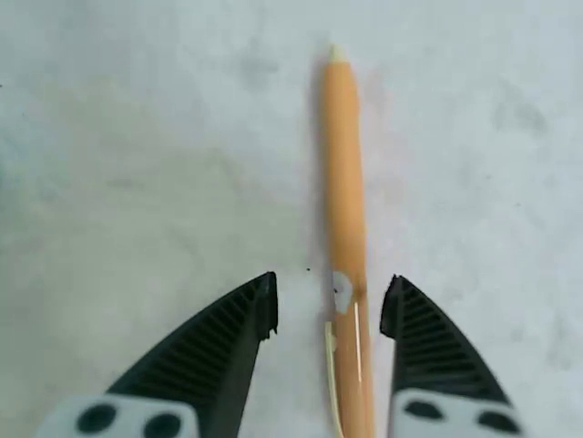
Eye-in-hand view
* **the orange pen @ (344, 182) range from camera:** 0.136 m.
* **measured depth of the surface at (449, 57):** 0.139 m.
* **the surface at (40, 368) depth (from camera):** 0.153 m.
